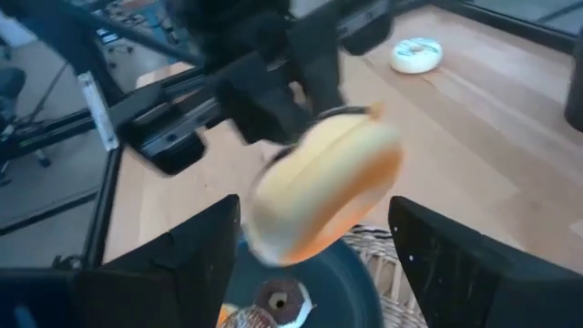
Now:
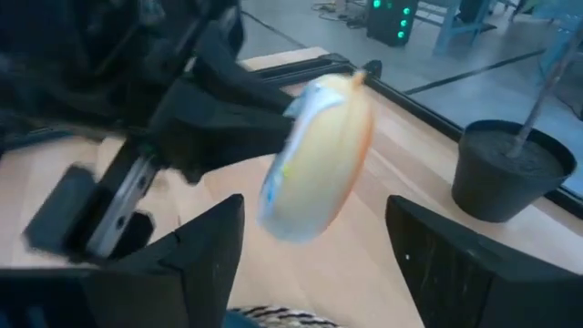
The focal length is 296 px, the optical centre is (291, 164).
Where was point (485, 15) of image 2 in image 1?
out of view
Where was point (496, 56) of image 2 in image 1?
out of view
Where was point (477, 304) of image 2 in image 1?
on the gripper
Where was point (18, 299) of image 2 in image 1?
on the gripper
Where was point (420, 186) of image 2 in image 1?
[521, 111]
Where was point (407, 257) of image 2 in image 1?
on the gripper
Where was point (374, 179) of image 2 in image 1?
[462, 108]
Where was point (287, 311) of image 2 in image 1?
[363, 228]
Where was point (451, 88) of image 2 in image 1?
out of view
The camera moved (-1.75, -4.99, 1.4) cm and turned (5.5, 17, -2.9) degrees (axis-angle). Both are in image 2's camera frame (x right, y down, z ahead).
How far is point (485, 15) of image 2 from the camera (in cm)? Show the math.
Match in image 1: out of view, so can't triangulate
Depth by eye ≈ 380.3 cm
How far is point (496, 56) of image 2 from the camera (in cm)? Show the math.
Match in image 1: out of view, so can't triangulate
Depth by eye ≈ 367.9 cm
